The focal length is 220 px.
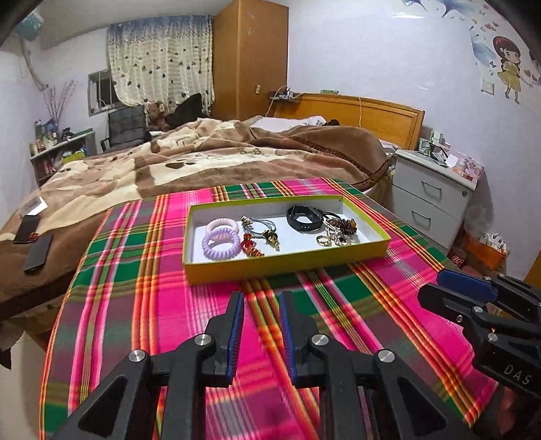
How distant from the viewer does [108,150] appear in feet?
5.408

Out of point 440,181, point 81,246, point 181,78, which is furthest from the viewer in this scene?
point 181,78

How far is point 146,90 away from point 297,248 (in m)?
2.660

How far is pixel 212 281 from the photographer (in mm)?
236

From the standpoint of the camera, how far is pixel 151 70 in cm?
181.7

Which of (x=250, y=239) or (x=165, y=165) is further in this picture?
(x=165, y=165)

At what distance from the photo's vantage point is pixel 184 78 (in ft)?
6.858

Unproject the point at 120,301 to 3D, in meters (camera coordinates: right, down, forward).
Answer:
(-0.174, 0.090, 0.198)

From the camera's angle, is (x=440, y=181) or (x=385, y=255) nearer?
(x=385, y=255)

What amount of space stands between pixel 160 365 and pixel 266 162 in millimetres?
858

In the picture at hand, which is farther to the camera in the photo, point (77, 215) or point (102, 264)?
point (77, 215)

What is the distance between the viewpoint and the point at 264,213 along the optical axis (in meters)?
0.377

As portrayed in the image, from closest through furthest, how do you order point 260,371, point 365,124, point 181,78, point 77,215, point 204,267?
point 260,371
point 204,267
point 77,215
point 365,124
point 181,78

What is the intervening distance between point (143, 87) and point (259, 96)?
1363 mm

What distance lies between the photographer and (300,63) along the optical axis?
1.732 metres

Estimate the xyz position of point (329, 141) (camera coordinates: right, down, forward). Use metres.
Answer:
(0.294, -0.395, 1.013)

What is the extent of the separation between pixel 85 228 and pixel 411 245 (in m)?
0.723

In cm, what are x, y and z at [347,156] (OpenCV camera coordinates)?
(35.5, -29.6, 94.0)

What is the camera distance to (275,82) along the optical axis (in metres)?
1.923

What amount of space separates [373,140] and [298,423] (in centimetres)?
104.4

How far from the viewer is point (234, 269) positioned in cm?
23.4

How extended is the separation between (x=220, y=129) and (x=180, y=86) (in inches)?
59.16

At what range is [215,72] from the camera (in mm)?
2087
